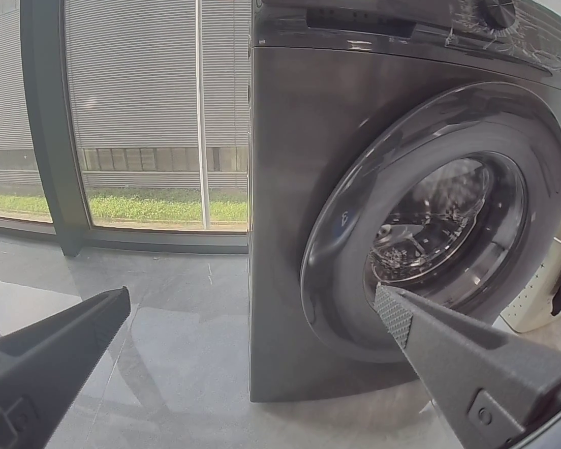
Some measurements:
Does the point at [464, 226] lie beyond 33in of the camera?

No

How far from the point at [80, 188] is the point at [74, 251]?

10.5in

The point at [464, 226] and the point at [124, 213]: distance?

45.3in

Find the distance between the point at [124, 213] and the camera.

39.6in

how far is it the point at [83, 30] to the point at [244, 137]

28.9in

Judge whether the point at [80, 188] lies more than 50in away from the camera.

No

